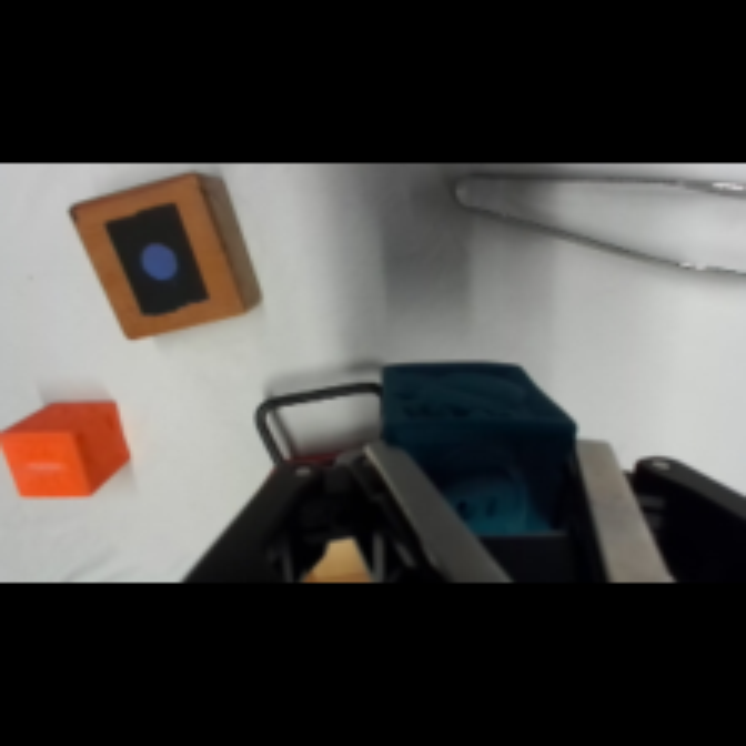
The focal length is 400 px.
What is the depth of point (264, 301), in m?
0.30
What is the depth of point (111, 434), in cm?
32.4
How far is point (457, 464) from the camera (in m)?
0.12
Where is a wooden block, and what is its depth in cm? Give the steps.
Position in the image: (201, 274)
Edges: (102, 275), (240, 236)
Span in the image = sqrt((240 - 102)^2 + (275 - 236)^2) = 143 px
Actual span: about 9.0 cm
Depth = focal length * actual span / span in the image = 400 * 9.0 / 143 = 25.2 cm
